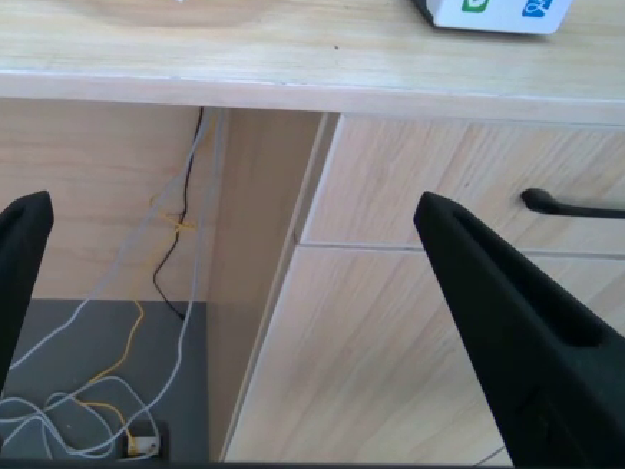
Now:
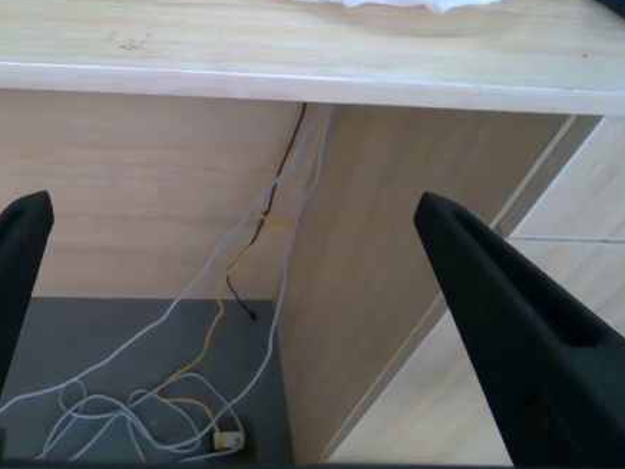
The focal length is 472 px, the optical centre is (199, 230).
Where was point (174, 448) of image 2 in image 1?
[85, 453]
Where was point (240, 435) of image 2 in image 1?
[155, 440]
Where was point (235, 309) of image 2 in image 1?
[161, 310]
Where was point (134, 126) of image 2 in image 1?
[31, 125]
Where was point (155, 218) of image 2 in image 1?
[71, 218]
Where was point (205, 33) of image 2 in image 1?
out of view
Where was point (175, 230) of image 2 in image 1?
[93, 230]
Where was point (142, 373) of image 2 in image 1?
[62, 375]
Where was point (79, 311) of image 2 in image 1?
hidden
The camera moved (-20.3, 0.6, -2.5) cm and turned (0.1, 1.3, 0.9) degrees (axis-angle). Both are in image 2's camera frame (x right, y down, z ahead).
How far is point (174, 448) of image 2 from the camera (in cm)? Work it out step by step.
In image 1: (85, 453)
Lens distortion: small
Without the rotation = (85, 453) rotated by (-0.1, -1.3, -0.9) degrees = (77, 457)
Disparity in x = 77 - 174 = -97 px
Pixels from centre = 77 - 199 = -122 px
Depth = (focal length * move right - pixels from centre * move ahead) / disparity = (472 * (-20.3) - (-122) * (-2.5)) / (-97) = (-9581.6 - 305) / (-97) = -9886.6 / (-97) = 101.9 cm
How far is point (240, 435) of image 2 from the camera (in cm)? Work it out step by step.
In image 1: (155, 440)
Lens distortion: small
Without the rotation = (155, 440) rotated by (-0.1, -1.3, -0.9) degrees = (147, 442)
Disparity in x = 147 - 240 = -93 px
Pixels from centre = 147 - 199 = -52 px
Depth = (focal length * move right - pixels from centre * move ahead) / disparity = (472 * (-20.3) - (-52) * (-2.5)) / (-93) = (-9581.6 - 130) / (-93) = -9711.6 / (-93) = 104.4 cm
